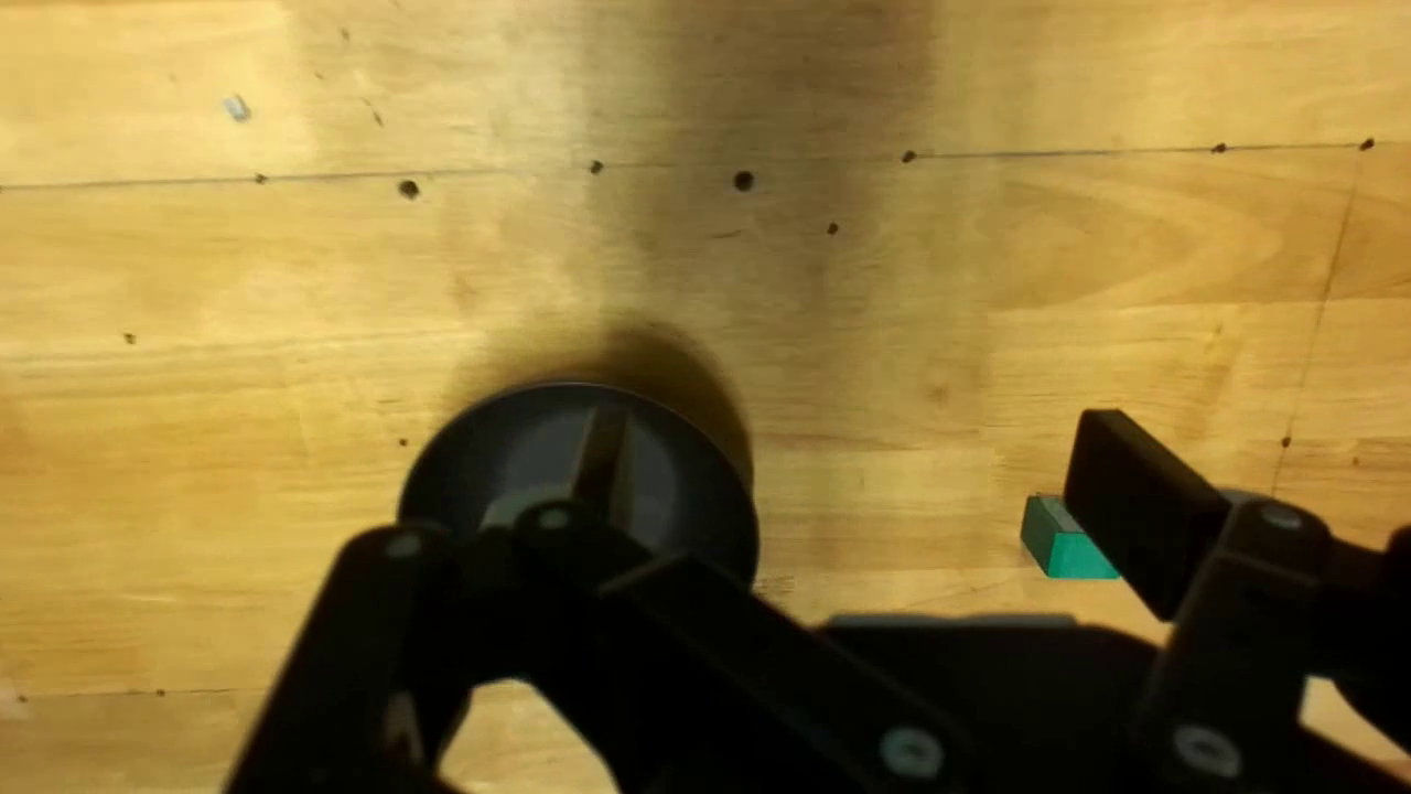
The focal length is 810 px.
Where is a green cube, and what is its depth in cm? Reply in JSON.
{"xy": [1065, 553], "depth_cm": 43.8}
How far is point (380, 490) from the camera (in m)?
0.45
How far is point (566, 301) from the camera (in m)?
0.42
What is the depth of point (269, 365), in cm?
43.1
